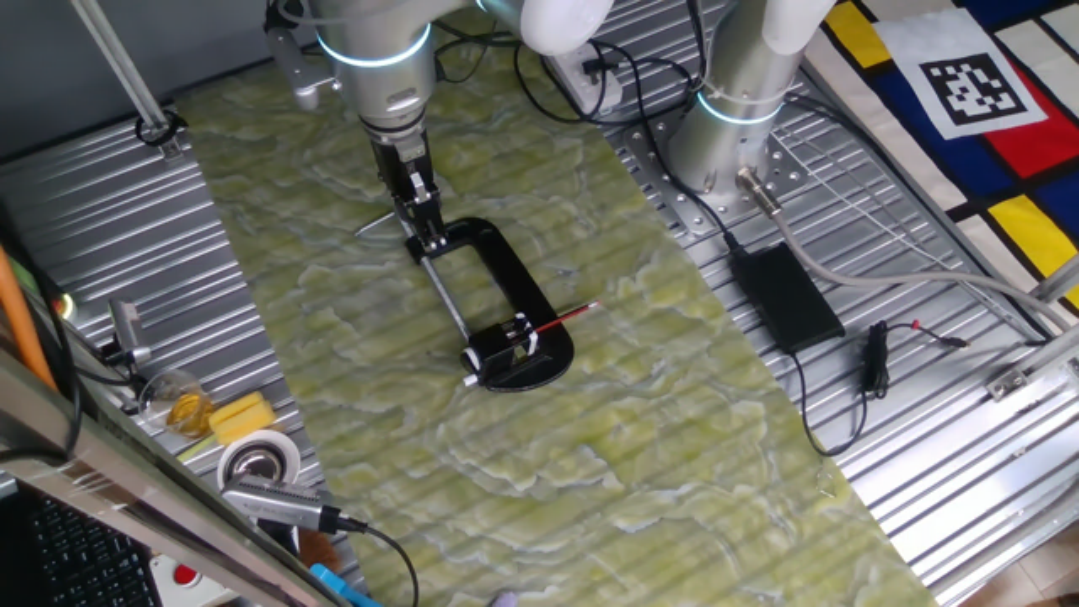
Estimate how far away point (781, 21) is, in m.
0.903
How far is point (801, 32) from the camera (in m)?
0.942
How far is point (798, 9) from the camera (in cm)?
89.0
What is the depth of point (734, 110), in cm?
106.1
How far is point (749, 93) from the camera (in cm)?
102.9
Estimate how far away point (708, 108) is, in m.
1.088
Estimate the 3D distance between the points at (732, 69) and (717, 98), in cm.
5.8
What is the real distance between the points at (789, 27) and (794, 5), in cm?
3.8
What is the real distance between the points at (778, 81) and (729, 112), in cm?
7.8
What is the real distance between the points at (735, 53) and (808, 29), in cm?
9.0
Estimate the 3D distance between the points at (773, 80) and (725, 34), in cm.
8.6
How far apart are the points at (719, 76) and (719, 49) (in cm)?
3.7
